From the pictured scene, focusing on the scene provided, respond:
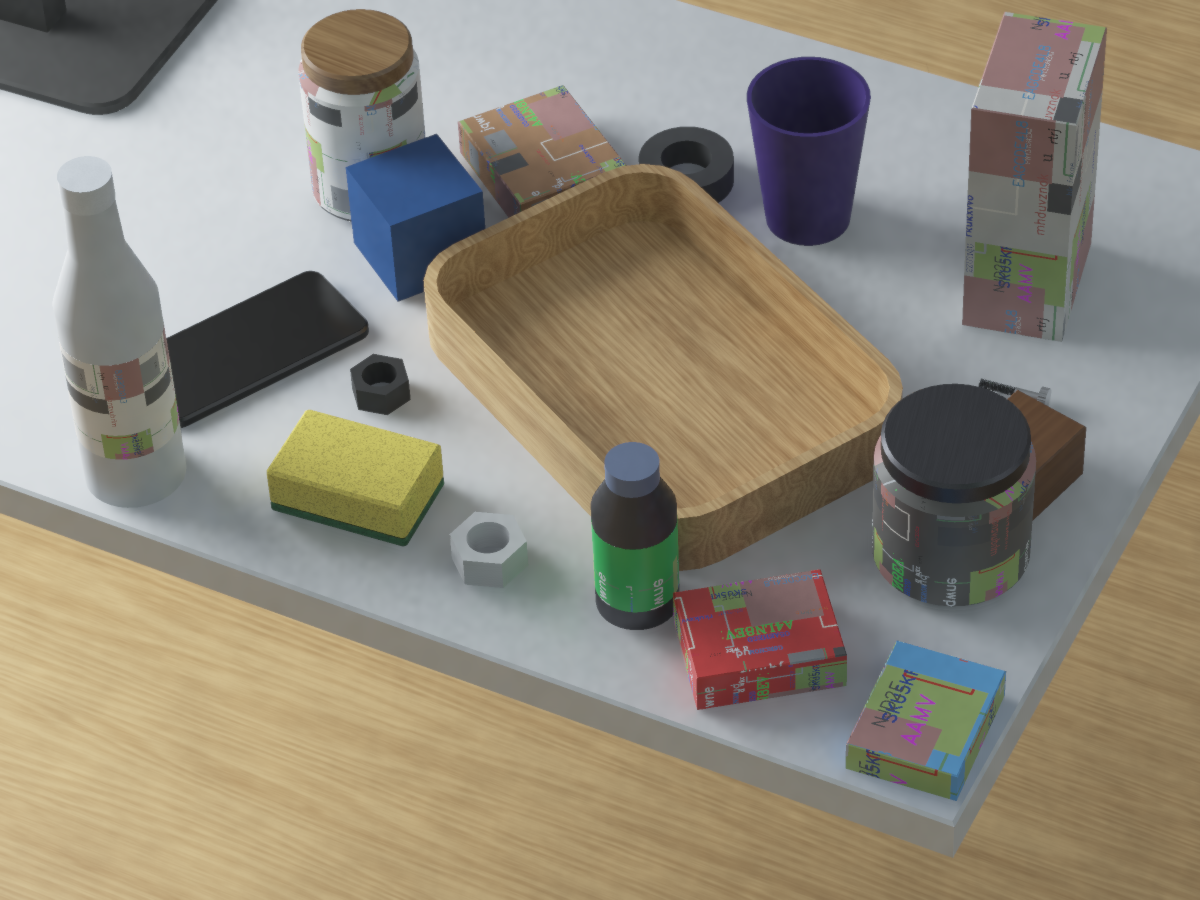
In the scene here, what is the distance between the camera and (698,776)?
2.980 meters

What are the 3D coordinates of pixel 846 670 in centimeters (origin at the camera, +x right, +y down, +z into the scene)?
(13.5, 12.1, 212.0)

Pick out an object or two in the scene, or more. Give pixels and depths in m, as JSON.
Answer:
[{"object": "bottle", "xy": [114, 349], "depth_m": 2.158}, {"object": "block", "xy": [411, 210], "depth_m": 2.328}]

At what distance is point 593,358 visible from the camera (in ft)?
7.603

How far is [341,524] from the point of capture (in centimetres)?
222.4

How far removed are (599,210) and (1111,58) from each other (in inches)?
51.07

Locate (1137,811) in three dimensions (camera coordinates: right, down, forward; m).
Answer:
(0.409, 0.275, 2.940)

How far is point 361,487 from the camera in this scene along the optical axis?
2.206 metres

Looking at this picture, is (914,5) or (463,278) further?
(914,5)

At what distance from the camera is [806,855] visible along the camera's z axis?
292.1cm

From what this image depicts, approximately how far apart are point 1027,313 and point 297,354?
0.438 metres

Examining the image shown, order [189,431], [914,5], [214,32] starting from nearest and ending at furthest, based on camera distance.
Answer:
[189,431]
[214,32]
[914,5]

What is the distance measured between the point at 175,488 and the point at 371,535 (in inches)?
4.90

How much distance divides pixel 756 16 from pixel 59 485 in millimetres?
1509

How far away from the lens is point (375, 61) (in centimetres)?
233.8

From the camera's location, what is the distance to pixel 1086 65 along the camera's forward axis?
223.2 centimetres

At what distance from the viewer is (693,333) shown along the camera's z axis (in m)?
2.330

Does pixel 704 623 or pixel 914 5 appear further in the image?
pixel 914 5
